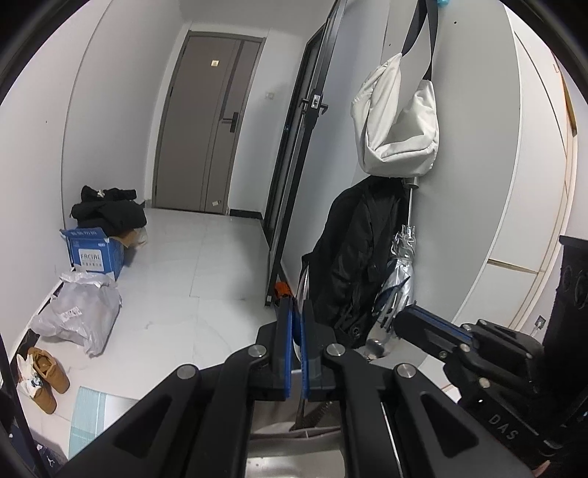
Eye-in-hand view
Query: By how much does the camera's distance to the spot at pixel (191, 141) exceed its distance to the spot at pixel (305, 57)? No need to be exact.
Result: 0.4 meters.
Query: How far is it from the spot at pixel (305, 57) over to the spot at pixel (334, 118)? No need to be exact.
Result: 1.4 meters.
Query: Along the viewing direction, how far away is the spot at pixel (446, 268)? No need to be exact.
Result: 0.4 meters.
Query: What's the distance to the spot at pixel (177, 205) from the camera position? No need to be exact.
Result: 2.2 meters.
Query: Camera-to-spot at pixel (334, 118) range? No need to be exact.
Result: 0.8 meters.
Query: Does the spot at pixel (277, 120) fall at a range of less than 3 meters from the camera? Write 1 for yes and 0 for no.
Result: 1
Query: Check: the spot at pixel (366, 146) nearer than 0.86 meters to camera? Write 1 for yes and 0 for no.
Result: 1
